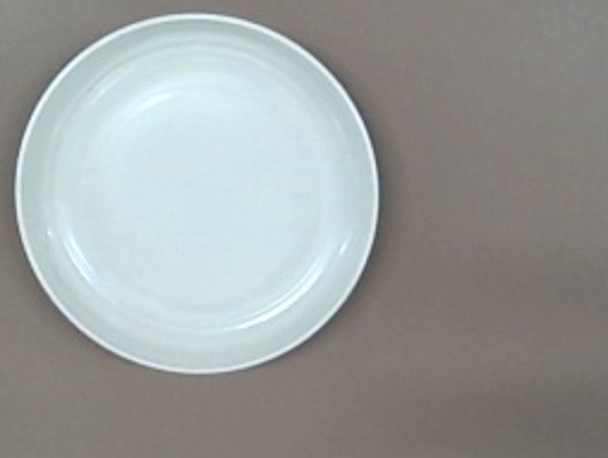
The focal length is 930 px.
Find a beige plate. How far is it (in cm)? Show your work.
Position in the image: (197, 193)
Edges: (15, 194), (379, 194)
Span in the image = 379 - 15 = 364 px
Physical span ≈ 20.1 cm
Depth = focal length · physical span / span in the image = 930 · 20.1 / 364 = 51.4 cm
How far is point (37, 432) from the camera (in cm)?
56.3
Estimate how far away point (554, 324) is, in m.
0.548
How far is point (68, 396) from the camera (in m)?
0.558
